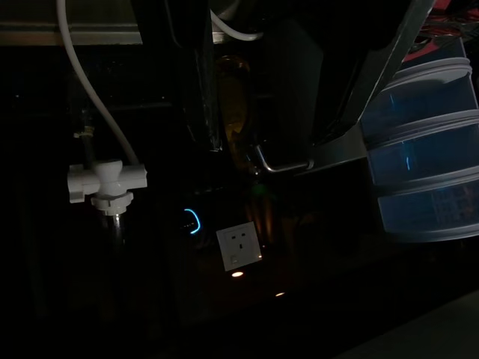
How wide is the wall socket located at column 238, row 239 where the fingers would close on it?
roughly 77 millimetres

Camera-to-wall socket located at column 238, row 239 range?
roughly 592 millimetres

